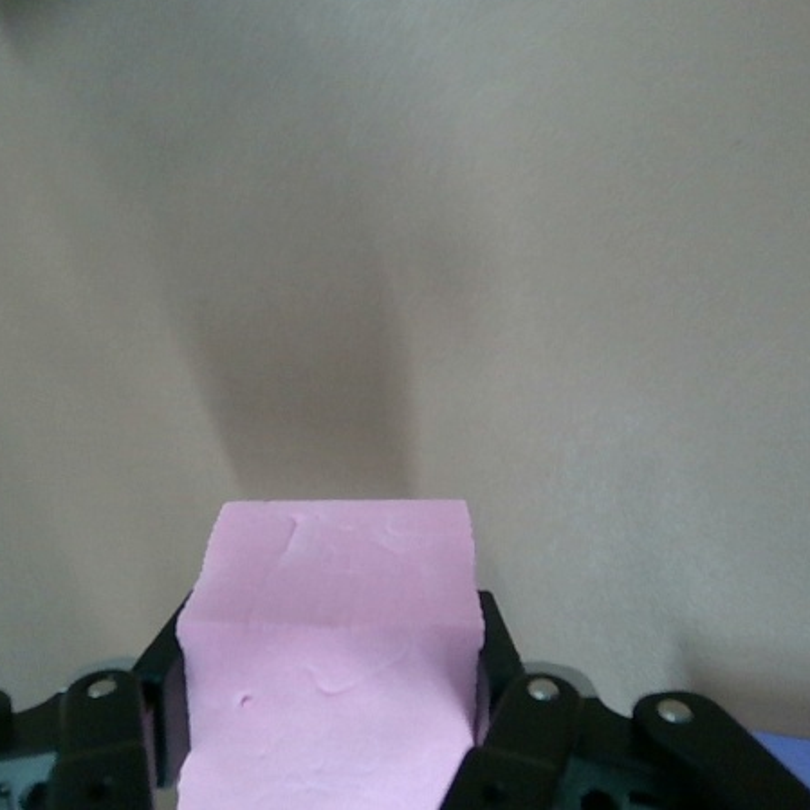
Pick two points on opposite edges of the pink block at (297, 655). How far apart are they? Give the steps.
Real size: about 5.5 cm
Edge pixels: (186, 655), (477, 655)
Apparent size = 477 - 186 = 291 px
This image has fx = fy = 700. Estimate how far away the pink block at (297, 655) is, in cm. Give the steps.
Distance = focal length * real size / apparent size = 700 * 5.5 / 291 = 13.2 cm
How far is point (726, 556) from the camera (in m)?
0.254
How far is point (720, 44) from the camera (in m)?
0.224
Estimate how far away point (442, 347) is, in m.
0.252
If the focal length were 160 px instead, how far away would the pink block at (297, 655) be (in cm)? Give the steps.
Distance = focal length * real size / apparent size = 160 * 5.5 / 291 = 3.0 cm
